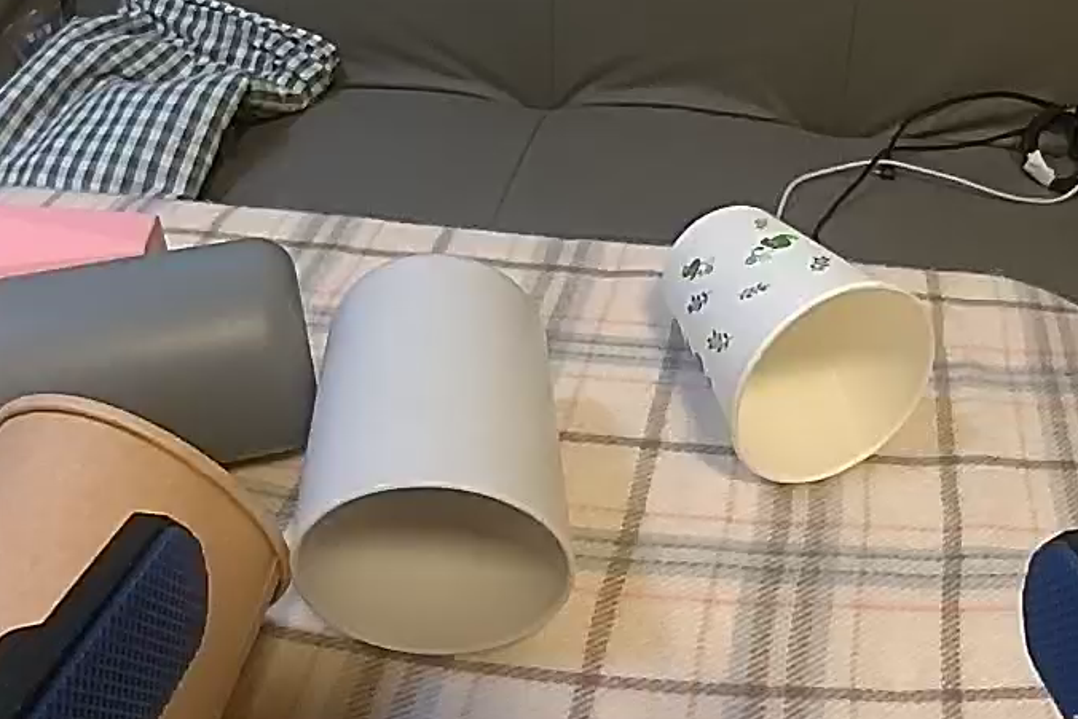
Quick one: is the dark grey cup at (141,345) farther from the lens than the brown paper cup at (42,515), or closer? Farther
Ignoring horizontal offset, is the dark grey cup at (141,345) down or up from the brown paper cup at (42,515) in the frame? Up
Direction check: does moving the white cup at (439,448) to the brown paper cup at (42,515) mean going left or right in the image? Left
